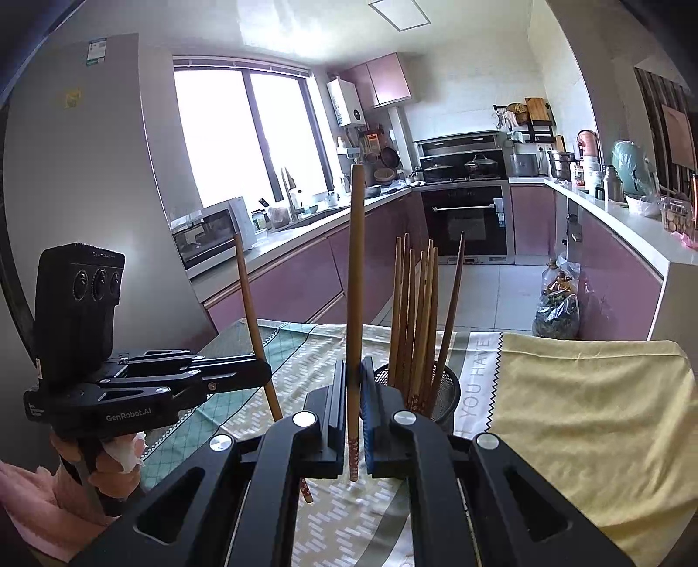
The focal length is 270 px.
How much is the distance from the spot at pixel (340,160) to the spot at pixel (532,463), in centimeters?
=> 261.0
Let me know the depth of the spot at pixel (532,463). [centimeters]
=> 18.6
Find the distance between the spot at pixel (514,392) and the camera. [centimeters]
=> 27.3
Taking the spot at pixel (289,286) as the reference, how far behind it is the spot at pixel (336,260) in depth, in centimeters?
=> 29.1
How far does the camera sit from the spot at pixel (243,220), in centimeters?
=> 110.3
